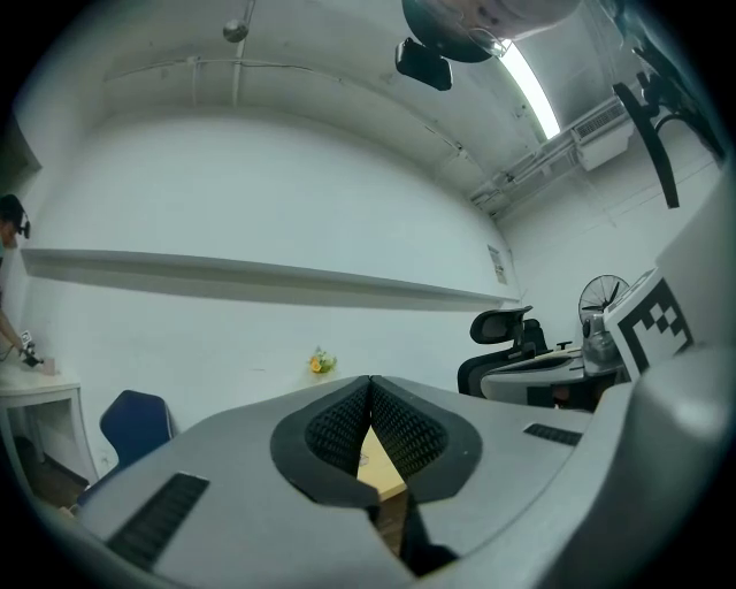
- Now determine: point x=311, y=138 or point x=510, y=336, which is farther from the camera?
[a] point x=311, y=138
[b] point x=510, y=336
- [a]
- How much further away from here is point x=484, y=159 than point x=397, y=311?
[a] 0.26 m
[b] 0.46 m
[c] 0.08 m
[d] 0.14 m
- [b]
- Which is closer to where the photo was taken from, point x=473, y=249 or point x=386, y=304?
[a] point x=473, y=249
[b] point x=386, y=304
- [b]
- How far into the scene is point x=432, y=224, counting from the camera?
[a] 0.85 m
[b] 1.64 m
- [b]
- Give the 3D distance separating point x=386, y=304 and point x=473, y=249.
[a] 0.76 m
[b] 1.51 m
- [b]
- What's the distance between point x=397, y=311 and point x=311, y=138?
[a] 3.15 m
[b] 1.70 m
- [b]
